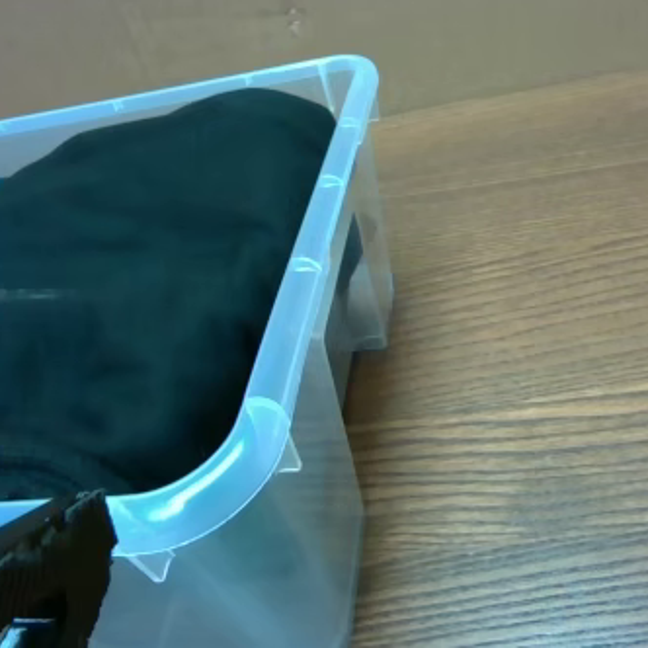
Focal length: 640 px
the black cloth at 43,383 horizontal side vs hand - left
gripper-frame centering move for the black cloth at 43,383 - 4.4 inches left, then 1.4 inches down
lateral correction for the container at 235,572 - left
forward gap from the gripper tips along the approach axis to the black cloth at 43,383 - 3.7 inches
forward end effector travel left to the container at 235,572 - 2.0 inches
